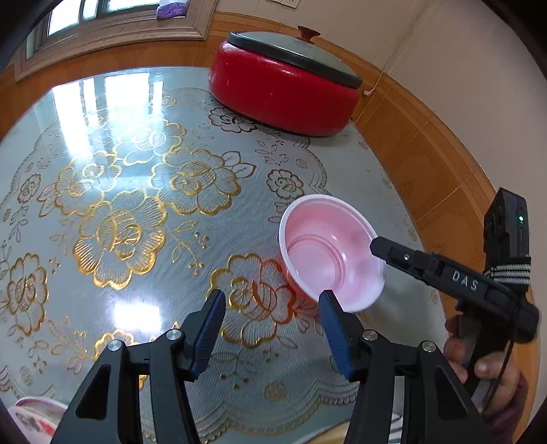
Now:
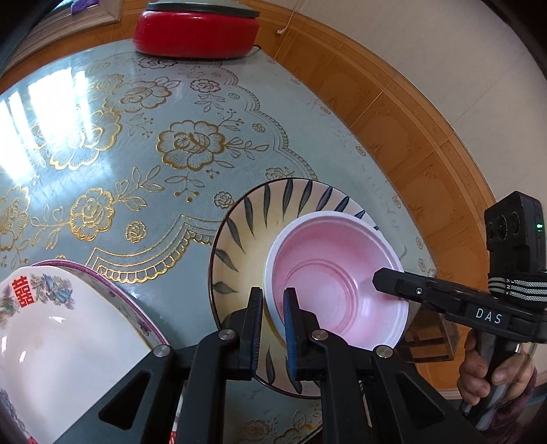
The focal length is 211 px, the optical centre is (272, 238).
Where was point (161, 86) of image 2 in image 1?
[229, 172]
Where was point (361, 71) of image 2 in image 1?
[442, 158]
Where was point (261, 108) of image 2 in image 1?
hidden
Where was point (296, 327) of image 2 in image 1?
on the gripper
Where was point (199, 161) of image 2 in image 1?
[258, 335]
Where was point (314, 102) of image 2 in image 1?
[403, 221]
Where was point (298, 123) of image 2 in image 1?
hidden
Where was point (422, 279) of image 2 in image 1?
moved
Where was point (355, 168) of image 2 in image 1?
[423, 327]
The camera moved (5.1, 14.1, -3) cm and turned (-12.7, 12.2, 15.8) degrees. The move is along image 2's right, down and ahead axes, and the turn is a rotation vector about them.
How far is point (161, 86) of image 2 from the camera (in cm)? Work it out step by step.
Same point in image 1: (229, 172)
Lens distortion: too large to triangulate
Depth by eye: about 24.7 cm
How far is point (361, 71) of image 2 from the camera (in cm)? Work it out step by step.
Same point in image 1: (442, 158)
Lens distortion: too large to triangulate
Depth by eye: about 80.3 cm
